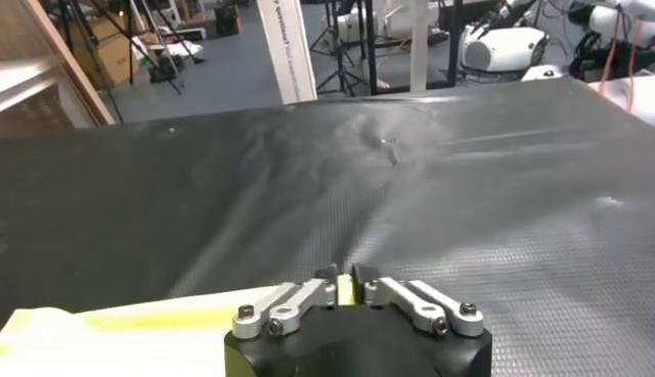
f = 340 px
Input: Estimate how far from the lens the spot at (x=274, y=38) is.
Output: around 101.1 cm
